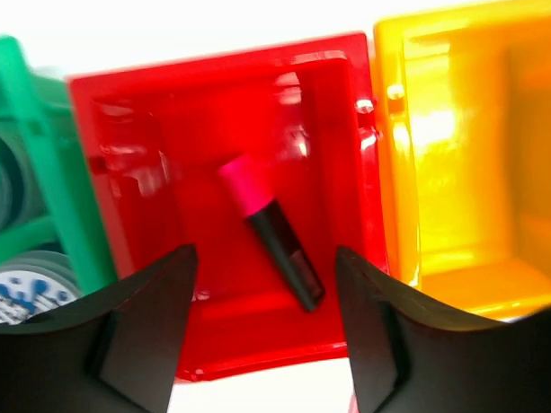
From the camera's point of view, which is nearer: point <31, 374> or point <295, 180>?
Point <31, 374>

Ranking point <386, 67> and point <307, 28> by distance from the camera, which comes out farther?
Point <307, 28>

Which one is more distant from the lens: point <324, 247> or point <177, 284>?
Point <324, 247>

